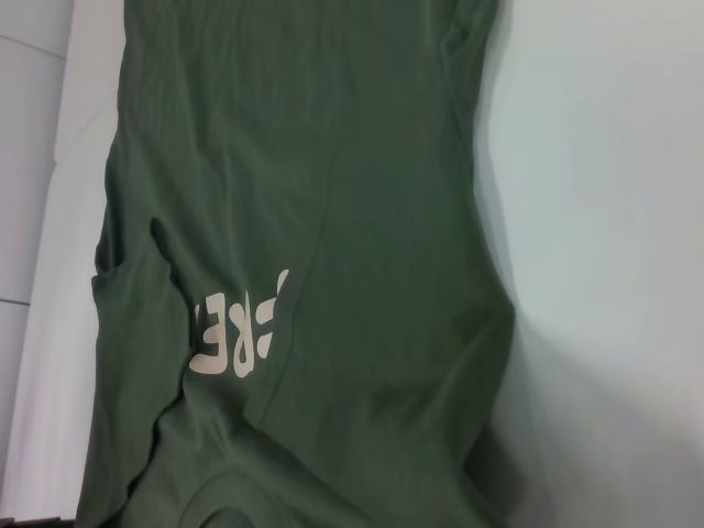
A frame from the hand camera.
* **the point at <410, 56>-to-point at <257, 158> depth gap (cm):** 11.1
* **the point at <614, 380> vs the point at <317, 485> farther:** point at <317, 485>
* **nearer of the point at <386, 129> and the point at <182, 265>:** point at <386, 129>
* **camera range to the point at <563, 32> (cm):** 26.6
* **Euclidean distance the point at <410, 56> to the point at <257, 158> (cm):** 14.7
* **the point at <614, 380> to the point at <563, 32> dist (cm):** 13.7
